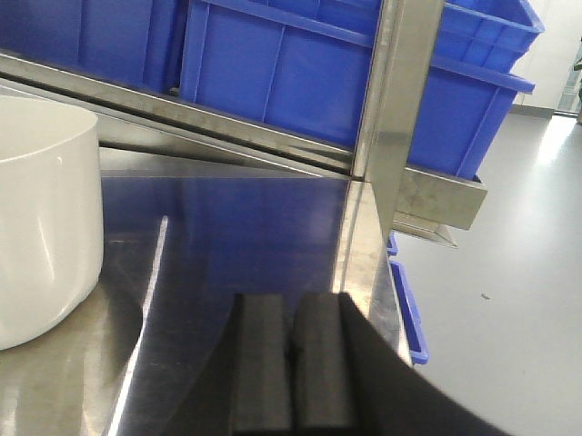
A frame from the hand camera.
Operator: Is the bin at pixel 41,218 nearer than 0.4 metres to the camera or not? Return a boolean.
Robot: true
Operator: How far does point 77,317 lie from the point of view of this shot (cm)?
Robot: 28.3
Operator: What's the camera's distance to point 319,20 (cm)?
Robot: 57.5
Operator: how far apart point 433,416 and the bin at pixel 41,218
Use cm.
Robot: 22.3
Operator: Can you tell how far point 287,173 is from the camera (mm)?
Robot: 581
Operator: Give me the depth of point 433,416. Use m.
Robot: 0.066
